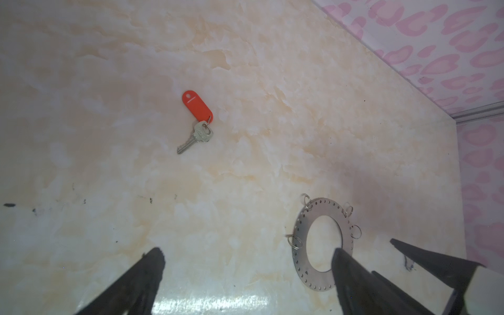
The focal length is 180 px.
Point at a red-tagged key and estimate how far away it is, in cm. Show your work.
Pixel: (191, 99)
Opposite edges: (185, 92), (210, 122)
Size in the image = sqrt((210 - 185)^2 + (122 - 92)^2) = 39 px
Real size: about 4.9 cm
Depth = focal length * real size / size in the image = 180 * 4.9 / 39 = 22.6 cm
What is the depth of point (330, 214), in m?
0.32
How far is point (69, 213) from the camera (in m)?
0.17
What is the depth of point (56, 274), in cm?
16.3
